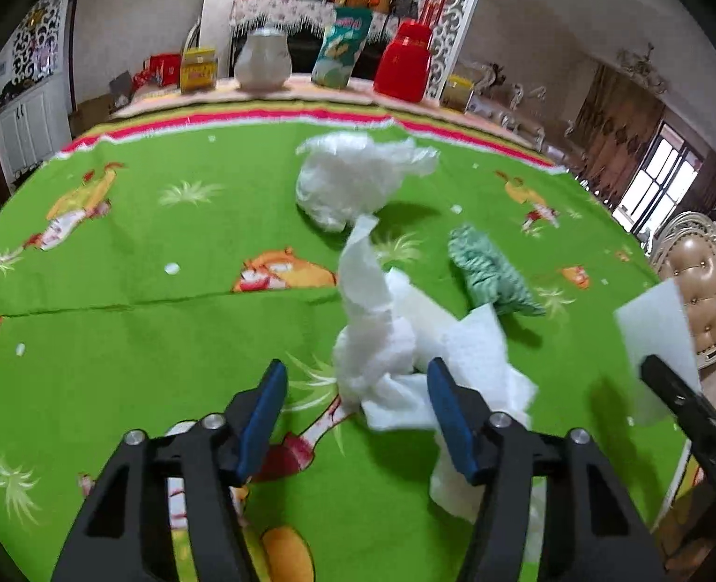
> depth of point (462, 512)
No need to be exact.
0.09 m
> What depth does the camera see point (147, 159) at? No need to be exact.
0.25 m
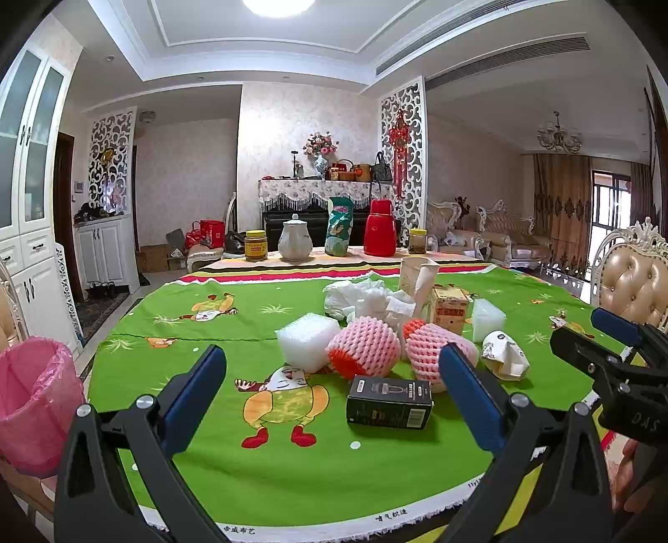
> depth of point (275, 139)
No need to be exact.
2.67 m
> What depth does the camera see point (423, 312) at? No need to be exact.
0.39 m
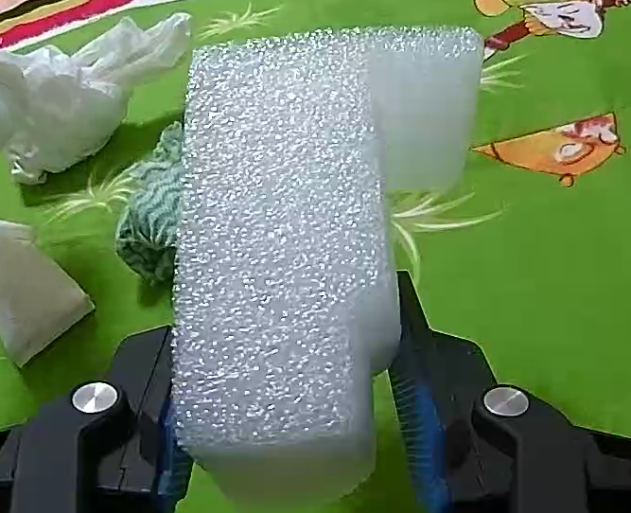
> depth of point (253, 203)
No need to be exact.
0.10 m
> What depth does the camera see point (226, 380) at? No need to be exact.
0.08 m
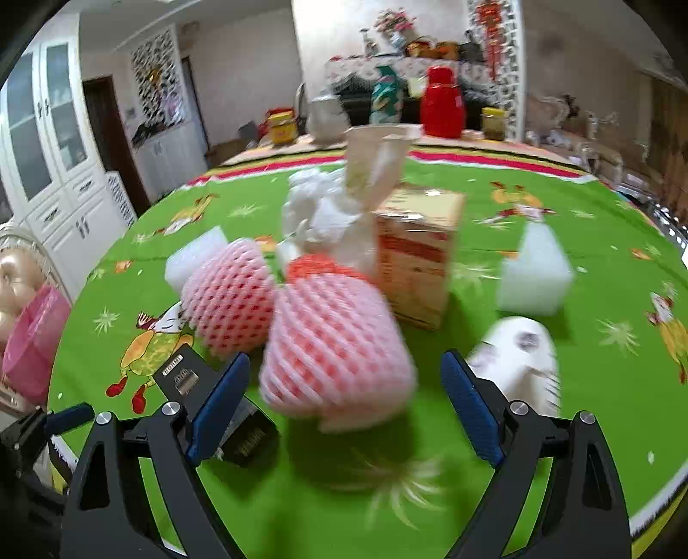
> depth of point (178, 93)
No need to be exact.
2.13 m
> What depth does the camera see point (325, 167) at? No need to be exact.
0.52 m
